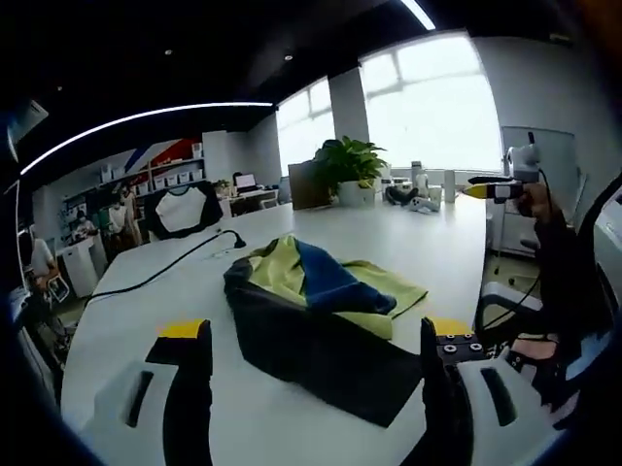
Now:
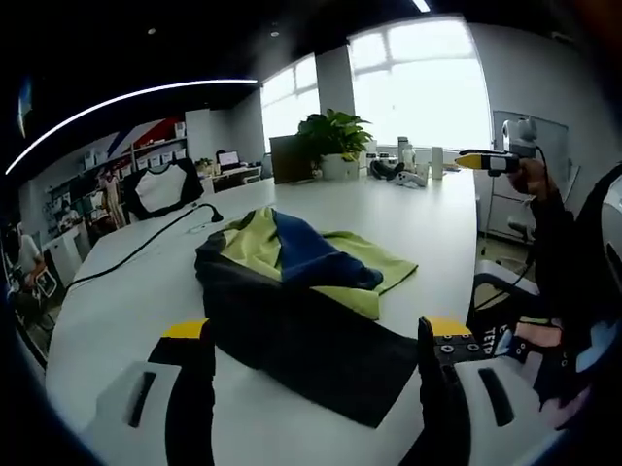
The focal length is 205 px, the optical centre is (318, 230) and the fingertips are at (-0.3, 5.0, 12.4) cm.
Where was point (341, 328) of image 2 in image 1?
[360, 347]
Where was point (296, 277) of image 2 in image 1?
[320, 303]
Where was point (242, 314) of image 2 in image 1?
[273, 335]
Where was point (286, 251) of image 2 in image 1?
[309, 279]
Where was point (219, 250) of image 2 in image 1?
[246, 277]
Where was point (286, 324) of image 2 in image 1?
[312, 344]
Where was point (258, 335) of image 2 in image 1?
[287, 353]
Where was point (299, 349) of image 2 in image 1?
[325, 365]
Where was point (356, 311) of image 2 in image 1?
[373, 333]
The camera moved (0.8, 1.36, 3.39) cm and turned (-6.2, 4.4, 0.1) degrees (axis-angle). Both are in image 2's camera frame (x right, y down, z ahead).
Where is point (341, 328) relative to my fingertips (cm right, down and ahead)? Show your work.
Match in image 1: (360, 347)
Lens distortion: too large to triangulate
Estimated depth ≈ 17.0 cm
Right of the camera ≈ 2.1 cm
Down from the camera ≈ 9.0 cm
Offset = (right, down, depth) − fingertips = (2.1, 9.0, 17.0) − (-0.3, 5.0, 12.4) = (2.4, 4.0, 4.6) cm
Between the fingers? no
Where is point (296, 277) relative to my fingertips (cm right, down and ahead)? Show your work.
Match in image 1: (320, 303)
Lens distortion: small
Without the rotation = (320, 303) rotated by (6.2, -4.4, -0.1) degrees = (305, 279)
Parallax in x = 305 − 296 = 9 px, too small to triangulate
Estimated depth ≈ 21.7 cm
Right of the camera = (x − centre x) × depth / focal length = (296 − 318) × 21.7 / 205 = -2.3 cm
Down from the camera = (y − centre y) × depth / focal length = (277 − 230) × 21.7 / 205 = 5.0 cm
Offset = (right, down, depth) − fingertips = (-2.3, 5.0, 21.7) − (-0.3, 5.0, 12.4) = (-2.0, 0.0, 9.3) cm
Between the fingers? no
